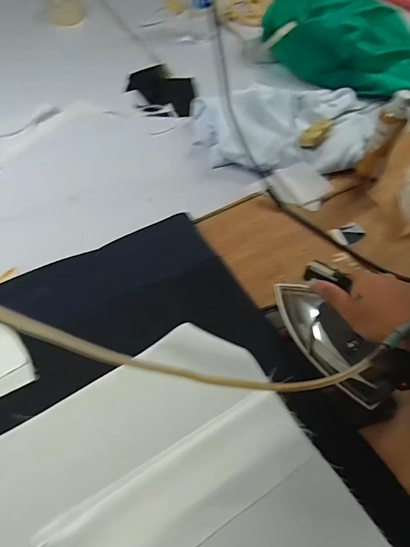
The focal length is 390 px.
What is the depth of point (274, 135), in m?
0.772
